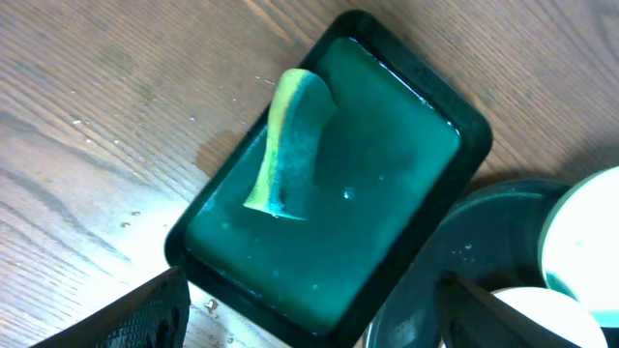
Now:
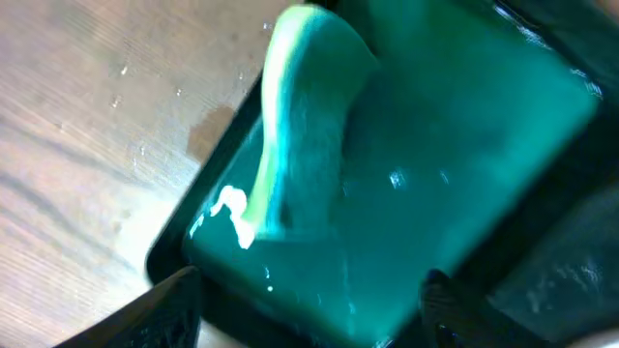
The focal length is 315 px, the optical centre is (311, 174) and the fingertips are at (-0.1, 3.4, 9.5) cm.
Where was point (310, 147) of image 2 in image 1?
[298, 155]
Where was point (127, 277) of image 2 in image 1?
[123, 272]
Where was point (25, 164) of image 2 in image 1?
[46, 168]
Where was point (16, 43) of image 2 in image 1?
[67, 72]
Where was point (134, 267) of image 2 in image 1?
[131, 261]
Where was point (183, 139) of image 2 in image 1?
[193, 152]
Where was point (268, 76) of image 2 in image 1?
[275, 107]
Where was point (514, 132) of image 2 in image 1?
[417, 158]
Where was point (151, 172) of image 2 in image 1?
[163, 178]
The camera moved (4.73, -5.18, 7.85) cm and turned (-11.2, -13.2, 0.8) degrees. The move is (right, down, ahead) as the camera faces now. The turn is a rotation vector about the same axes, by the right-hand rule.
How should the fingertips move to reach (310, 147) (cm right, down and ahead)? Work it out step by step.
Match in image 1: (298, 155)
Lens distortion: small
With the camera's turn undone = (298, 155) rotated by (11.2, 13.2, -0.8) degrees = (372, 90)
Parallax in x = 372 - 310 = 62 px
Pixels from centre = 372 - 311 = 61 px
Depth = (focal length * move right - pixels from centre * move ahead) / parallax = (315 * 4.73 - 61 * 7.85) / 62 = (1489.95 - 478.85) / 62 = 1011.1 / 62 = 16.3 cm
Right of the camera = (x - centre x) * depth / focal length = (310 - 311) * 16.3 / 315 = -0.1 cm
Down from the camera = (y - centre y) * depth / focal length = (147 - 174) * 16.3 / 315 = -1.4 cm
From the fingertips = (right, down, depth) - fingertips = (-0.1, -1.4, 16.3) - (-0.1, 3.4, 9.5) = (0.0, -4.8, 6.8) cm
Would closing now pinch that exact spot? no
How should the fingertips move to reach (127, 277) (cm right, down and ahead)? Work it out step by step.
Match in image 1: (123, 272)
Lens distortion: small
With the camera's turn undone = (123, 272) rotated by (11.2, 13.2, -0.8) degrees = (217, 203)
Parallax in x = 217 - 127 = 90 px
Pixels from centre = 217 - 311 = -94 px
Depth = (focal length * move right - pixels from centre * move ahead) / parallax = (315 * 4.73 - (-94) * 7.85) / 90 = (1489.95 - (-737.9)) / 90 = 2227.85 / 90 = 24.8 cm
Right of the camera ≈ -14.7 cm
Down from the camera ≈ 8.2 cm
From the fingertips = (right, down, depth) - fingertips = (-14.7, 8.2, 24.8) - (-0.1, 3.4, 9.5) = (-14.6, 4.8, 15.3) cm
Would closing now pinch that exact spot? no
